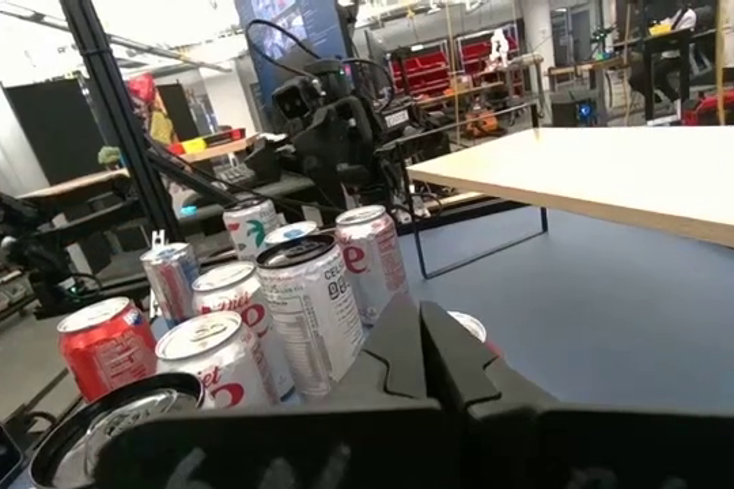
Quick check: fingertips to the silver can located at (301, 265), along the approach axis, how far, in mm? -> 154 mm ahead.
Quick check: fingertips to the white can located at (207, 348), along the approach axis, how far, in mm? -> 130 mm ahead.
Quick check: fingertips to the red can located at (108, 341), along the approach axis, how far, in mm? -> 203 mm ahead.
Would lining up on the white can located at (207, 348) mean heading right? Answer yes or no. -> No
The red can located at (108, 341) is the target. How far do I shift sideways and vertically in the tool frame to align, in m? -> In the tool frame, pointing the fingers straight at the red can located at (108, 341) calls for a shift of 0.227 m to the left and 0.137 m down.
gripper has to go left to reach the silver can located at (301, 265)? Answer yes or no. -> Yes
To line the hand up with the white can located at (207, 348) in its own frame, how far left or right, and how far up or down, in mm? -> Aligning the claw with the white can located at (207, 348) in gripper coordinates takes 114 mm to the left and 94 mm down.
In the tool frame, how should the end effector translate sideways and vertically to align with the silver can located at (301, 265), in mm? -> Move 59 mm to the left and 50 mm down.
